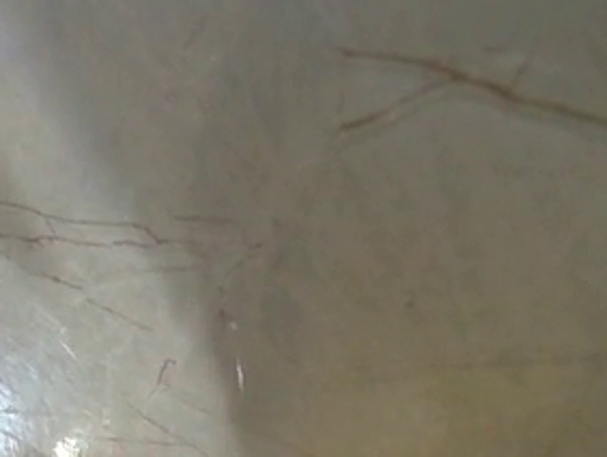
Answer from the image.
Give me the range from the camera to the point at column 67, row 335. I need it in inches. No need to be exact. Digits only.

3

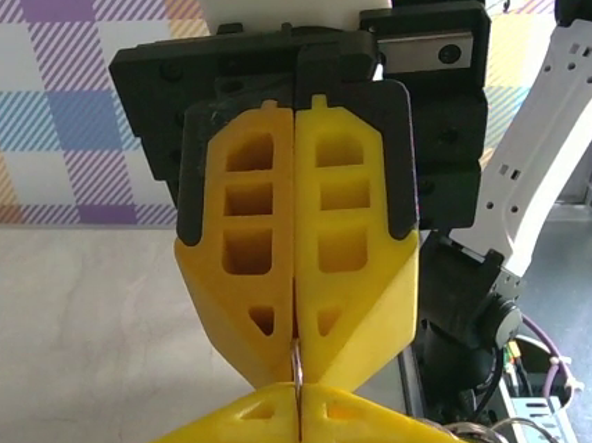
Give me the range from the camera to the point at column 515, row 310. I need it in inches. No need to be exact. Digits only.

17

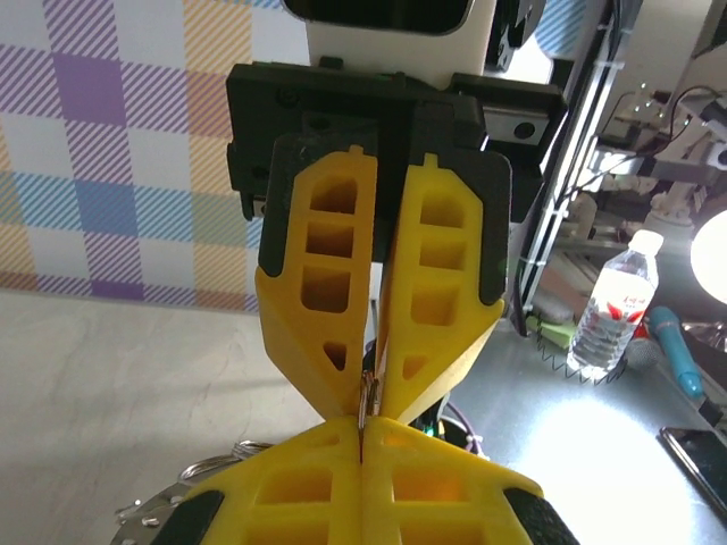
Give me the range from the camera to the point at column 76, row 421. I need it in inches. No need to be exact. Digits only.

19

